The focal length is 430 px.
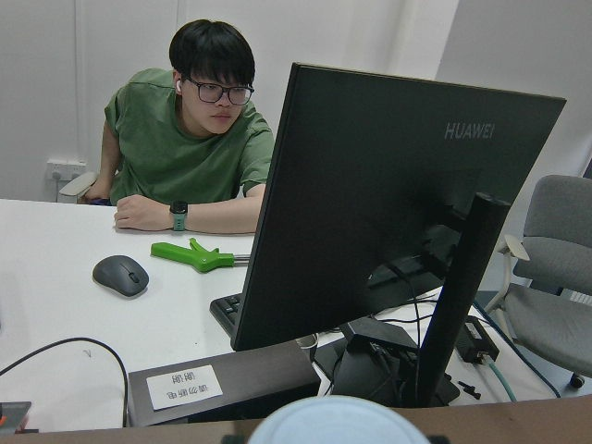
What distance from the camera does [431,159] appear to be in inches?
19.29

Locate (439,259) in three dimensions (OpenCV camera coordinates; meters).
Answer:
(0.211, 0.057, 0.632)

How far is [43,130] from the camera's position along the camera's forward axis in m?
2.005

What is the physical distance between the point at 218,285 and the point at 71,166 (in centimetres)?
162.3

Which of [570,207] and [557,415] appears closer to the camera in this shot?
[557,415]

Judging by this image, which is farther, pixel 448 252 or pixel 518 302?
pixel 518 302

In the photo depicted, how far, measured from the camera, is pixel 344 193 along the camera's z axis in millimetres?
436

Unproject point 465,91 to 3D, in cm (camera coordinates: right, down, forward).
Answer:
(18.7, -14.4, 47.5)

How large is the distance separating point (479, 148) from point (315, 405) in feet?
1.474

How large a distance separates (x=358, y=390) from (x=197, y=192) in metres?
0.697

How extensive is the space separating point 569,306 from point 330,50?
61.59 inches

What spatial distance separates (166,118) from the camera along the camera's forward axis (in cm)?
104.0

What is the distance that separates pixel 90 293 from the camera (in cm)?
72.6

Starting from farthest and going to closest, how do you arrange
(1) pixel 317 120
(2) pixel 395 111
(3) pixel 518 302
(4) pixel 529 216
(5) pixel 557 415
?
(4) pixel 529 216, (3) pixel 518 302, (5) pixel 557 415, (2) pixel 395 111, (1) pixel 317 120

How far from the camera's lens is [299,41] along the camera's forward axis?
83.08 inches

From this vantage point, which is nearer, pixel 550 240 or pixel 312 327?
pixel 312 327

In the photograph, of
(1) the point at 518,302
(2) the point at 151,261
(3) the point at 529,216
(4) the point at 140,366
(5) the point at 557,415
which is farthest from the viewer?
(3) the point at 529,216

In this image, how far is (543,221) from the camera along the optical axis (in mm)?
1657

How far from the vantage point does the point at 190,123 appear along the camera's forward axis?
40.48 inches

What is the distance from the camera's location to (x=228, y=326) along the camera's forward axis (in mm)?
700

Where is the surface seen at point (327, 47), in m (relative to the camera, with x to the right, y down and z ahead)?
(0.155, -0.872, 2.155)

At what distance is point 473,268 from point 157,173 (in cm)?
82.8

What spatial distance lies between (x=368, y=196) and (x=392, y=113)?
91 millimetres
